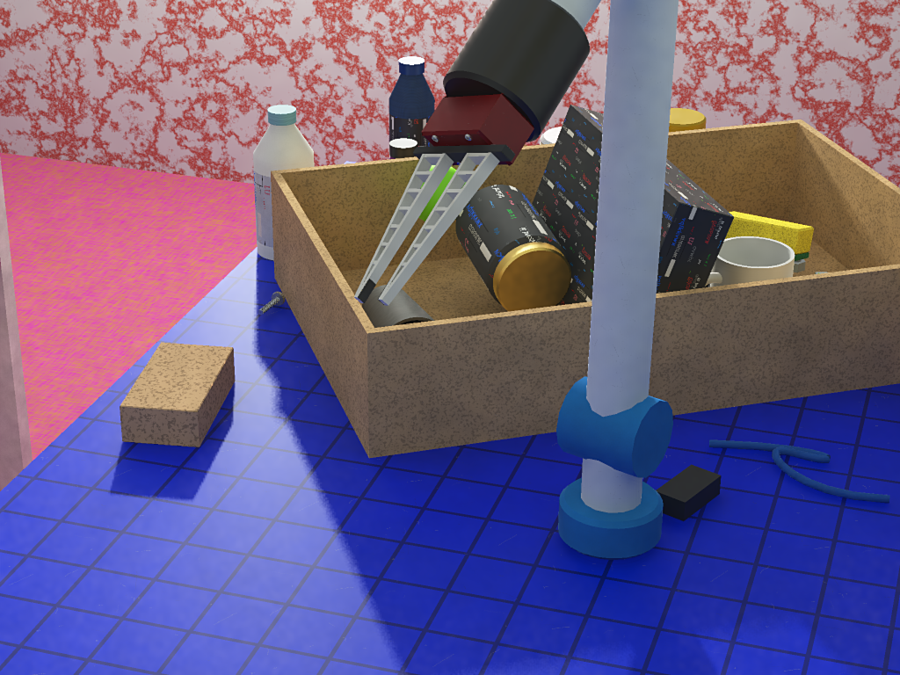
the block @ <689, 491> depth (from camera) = 150 cm.
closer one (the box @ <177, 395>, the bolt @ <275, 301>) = The box.
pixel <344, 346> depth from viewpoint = 163 cm.
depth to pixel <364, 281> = 113 cm.
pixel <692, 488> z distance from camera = 151 cm.
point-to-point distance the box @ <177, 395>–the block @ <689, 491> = 46 cm.
